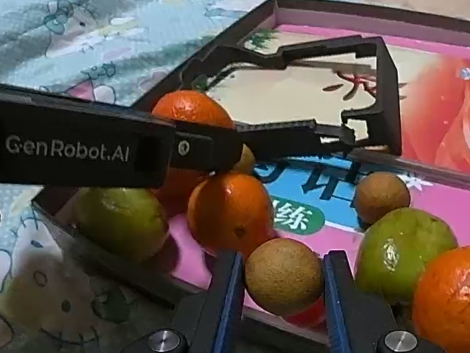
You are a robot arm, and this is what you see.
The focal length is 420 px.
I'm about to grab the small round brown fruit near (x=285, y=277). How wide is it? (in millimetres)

23 mm.

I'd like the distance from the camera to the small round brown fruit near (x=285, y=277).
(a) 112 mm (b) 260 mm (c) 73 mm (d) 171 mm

a

